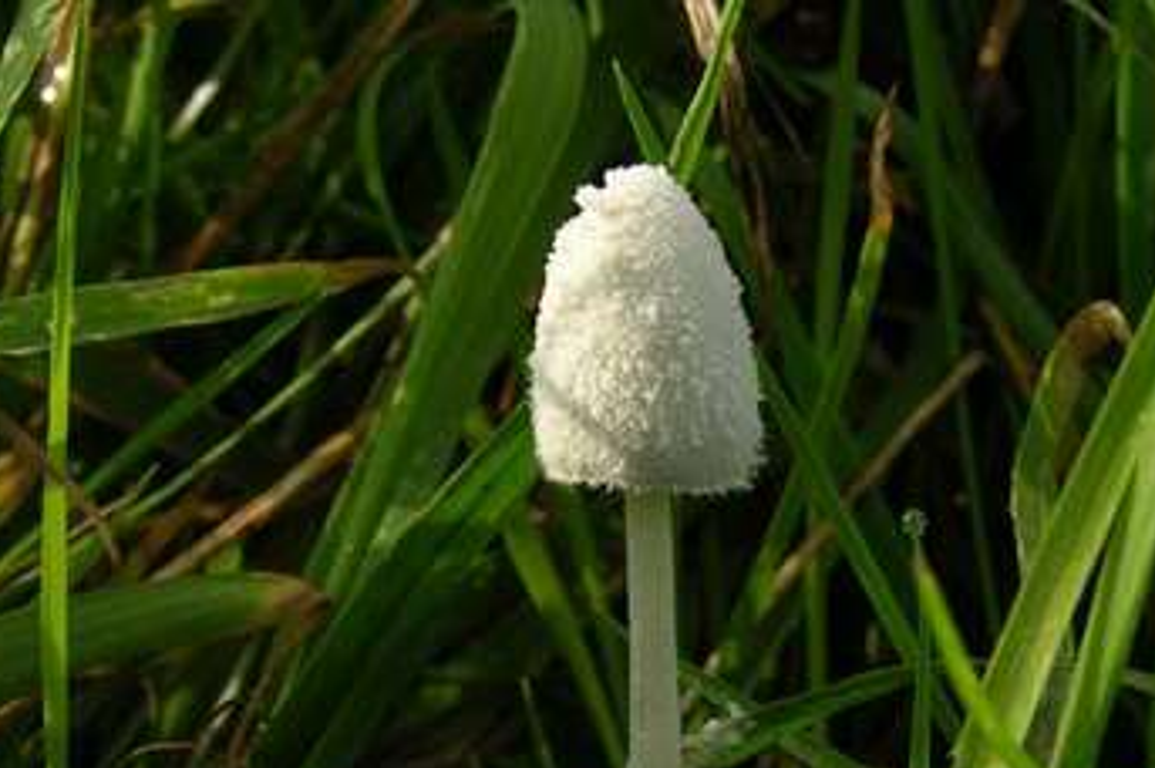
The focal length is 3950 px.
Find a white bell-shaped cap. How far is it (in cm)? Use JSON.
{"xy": [644, 348], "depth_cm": 32.0}
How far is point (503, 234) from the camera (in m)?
0.38
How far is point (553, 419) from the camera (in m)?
0.33
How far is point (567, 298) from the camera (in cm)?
32.5
